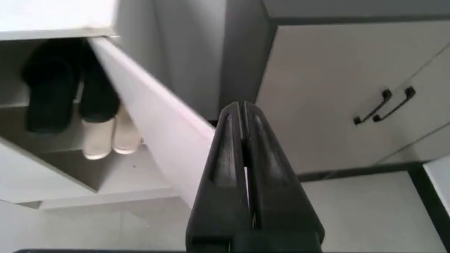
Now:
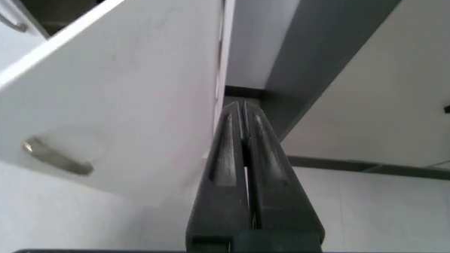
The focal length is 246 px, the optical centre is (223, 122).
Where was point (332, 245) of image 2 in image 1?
out of view
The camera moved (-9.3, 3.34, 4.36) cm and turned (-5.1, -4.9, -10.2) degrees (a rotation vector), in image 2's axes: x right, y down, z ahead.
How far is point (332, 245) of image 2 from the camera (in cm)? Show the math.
In image 1: out of view, so can't triangulate
Depth ≈ 93.7 cm
